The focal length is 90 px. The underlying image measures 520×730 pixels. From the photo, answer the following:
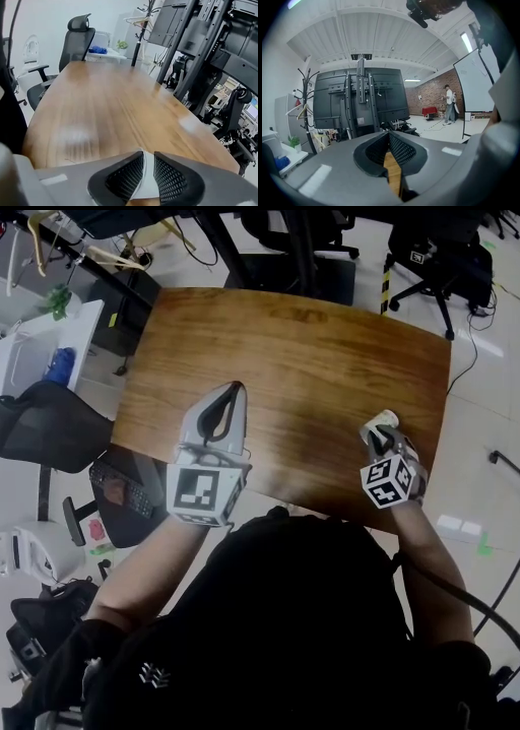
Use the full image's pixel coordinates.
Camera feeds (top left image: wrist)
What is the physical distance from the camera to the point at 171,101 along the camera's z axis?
1.310 feet

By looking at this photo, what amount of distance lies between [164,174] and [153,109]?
0.829ft

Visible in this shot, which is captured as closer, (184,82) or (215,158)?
(215,158)

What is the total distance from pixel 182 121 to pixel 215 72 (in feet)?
2.503

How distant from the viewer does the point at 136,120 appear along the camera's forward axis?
251mm

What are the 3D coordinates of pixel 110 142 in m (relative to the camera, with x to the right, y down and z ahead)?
(-0.042, 0.085, 0.182)

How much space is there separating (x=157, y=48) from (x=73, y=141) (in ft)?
7.204

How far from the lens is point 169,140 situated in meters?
0.207

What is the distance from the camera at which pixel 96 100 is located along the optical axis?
11.70 inches

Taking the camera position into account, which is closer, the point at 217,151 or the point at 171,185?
the point at 171,185

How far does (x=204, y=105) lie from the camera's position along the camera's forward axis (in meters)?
0.736

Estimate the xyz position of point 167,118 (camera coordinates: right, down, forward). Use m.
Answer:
(0.131, 0.055, 0.282)

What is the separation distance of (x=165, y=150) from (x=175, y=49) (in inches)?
22.90

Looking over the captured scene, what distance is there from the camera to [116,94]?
347 millimetres

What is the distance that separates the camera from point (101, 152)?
0.162 m

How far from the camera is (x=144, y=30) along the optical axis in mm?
867

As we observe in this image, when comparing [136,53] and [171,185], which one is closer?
[171,185]
